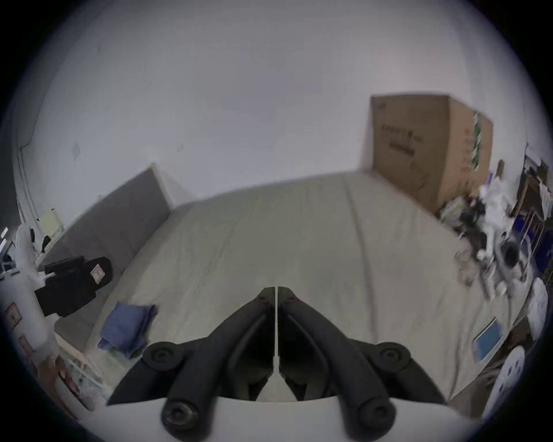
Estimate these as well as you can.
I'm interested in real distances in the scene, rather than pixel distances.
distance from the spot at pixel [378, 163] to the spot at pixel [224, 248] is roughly 101.6 centimeters
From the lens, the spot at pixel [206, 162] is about 94.7 centimeters away.
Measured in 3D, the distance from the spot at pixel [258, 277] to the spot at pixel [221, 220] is 41.4 centimeters.
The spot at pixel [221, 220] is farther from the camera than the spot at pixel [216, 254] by 19.7 centimeters.
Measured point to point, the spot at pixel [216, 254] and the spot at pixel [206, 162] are 66.5 centimeters apart.
